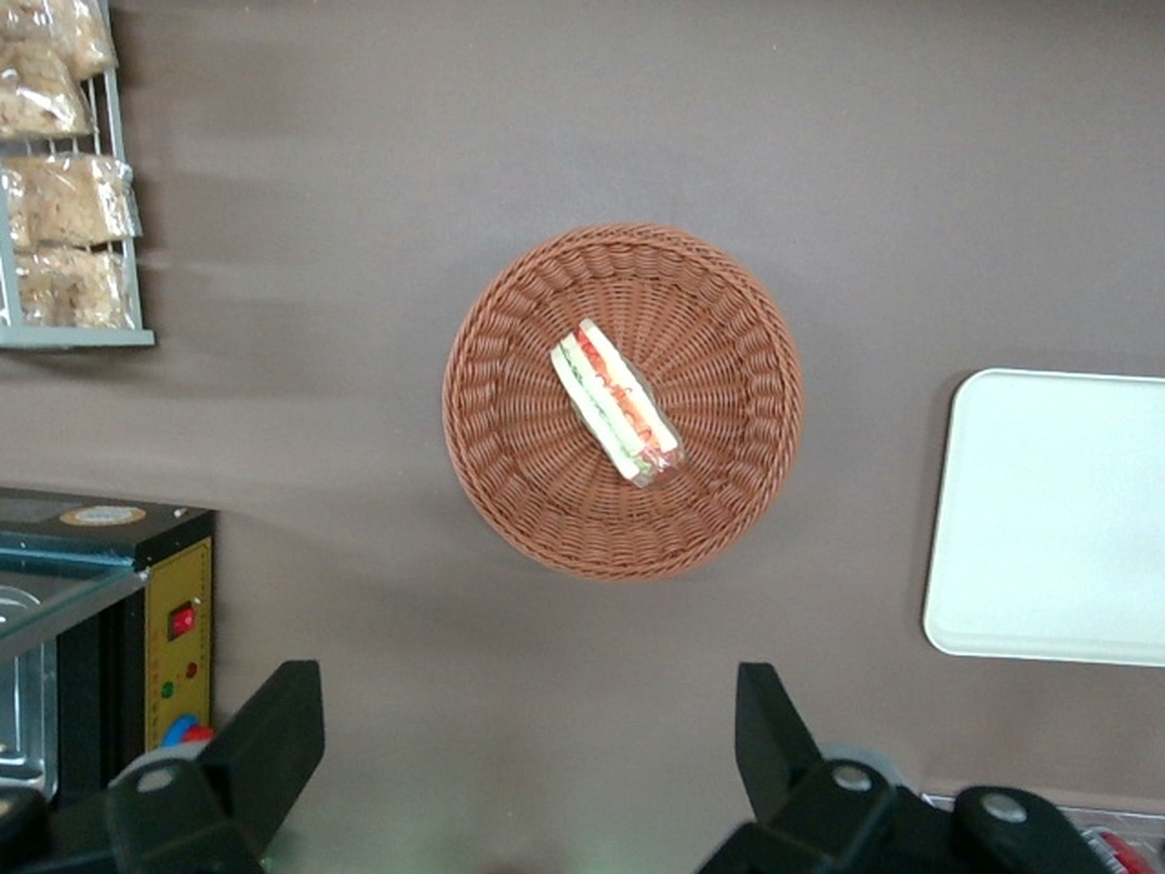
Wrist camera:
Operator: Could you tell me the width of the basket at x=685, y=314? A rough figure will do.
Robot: Around 29 centimetres, I'd say.
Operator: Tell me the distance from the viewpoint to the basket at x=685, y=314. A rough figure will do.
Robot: The basket at x=685, y=314 sits about 61 centimetres away.
